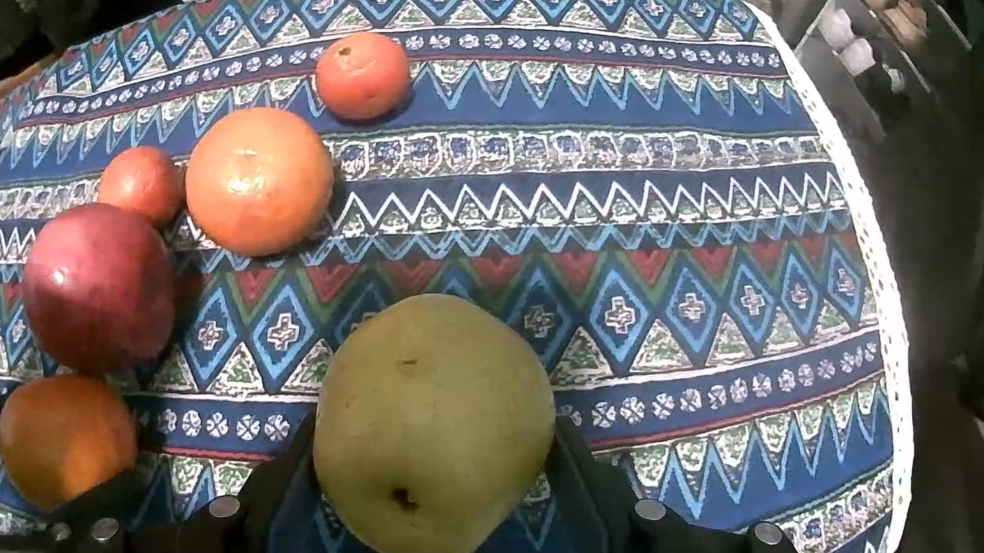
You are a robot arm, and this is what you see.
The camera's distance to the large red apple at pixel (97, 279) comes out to 11.9 cm.
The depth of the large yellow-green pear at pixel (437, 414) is 8.1 cm.
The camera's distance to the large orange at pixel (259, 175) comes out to 14.5 cm.
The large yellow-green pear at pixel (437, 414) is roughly 5.4 cm across.
